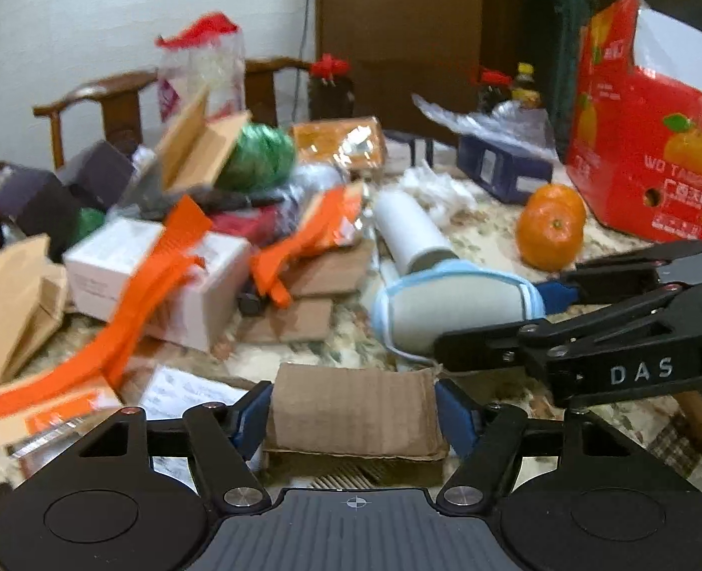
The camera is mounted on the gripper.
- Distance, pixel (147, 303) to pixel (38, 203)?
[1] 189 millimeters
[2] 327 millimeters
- 1
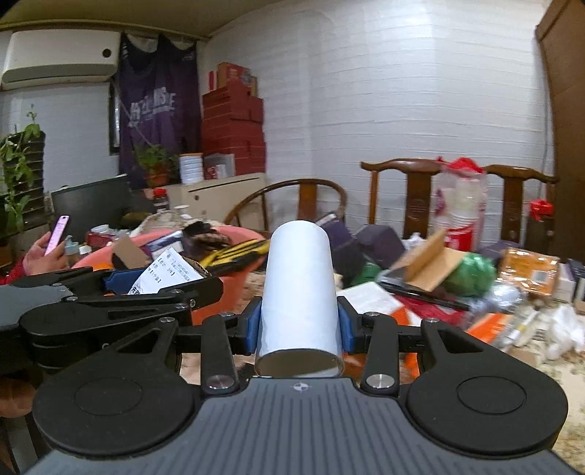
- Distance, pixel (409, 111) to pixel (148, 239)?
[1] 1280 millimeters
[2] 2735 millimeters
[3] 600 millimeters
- 1
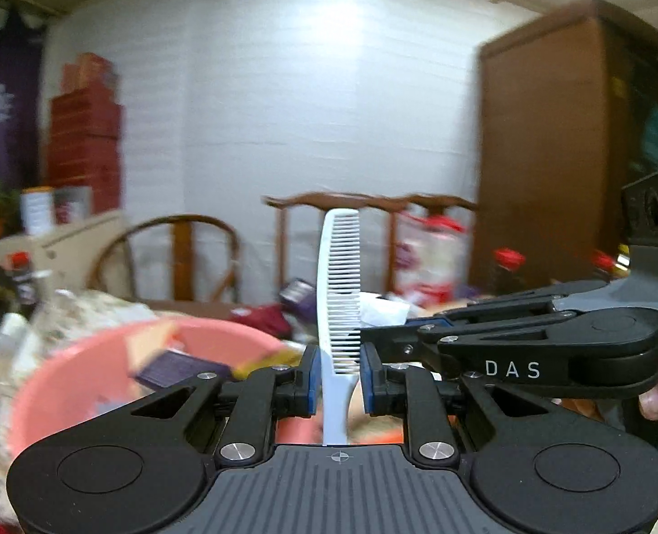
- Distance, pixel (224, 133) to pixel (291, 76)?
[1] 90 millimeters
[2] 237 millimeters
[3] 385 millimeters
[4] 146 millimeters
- 3
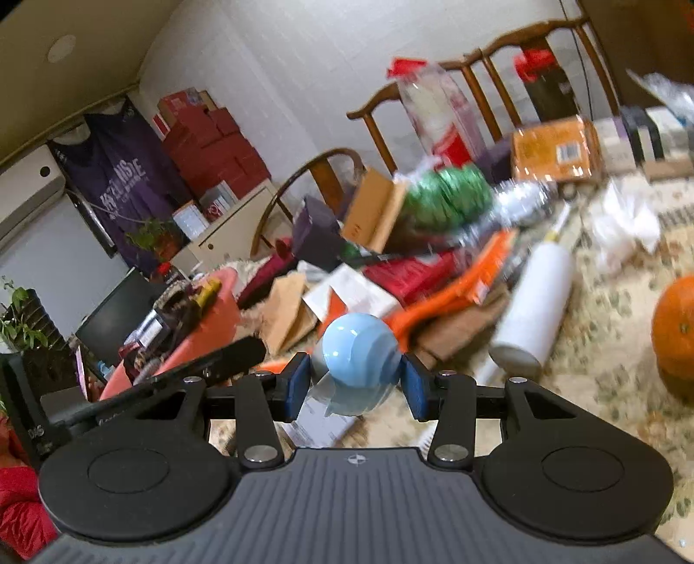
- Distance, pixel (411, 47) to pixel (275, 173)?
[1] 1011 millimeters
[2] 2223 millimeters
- 1
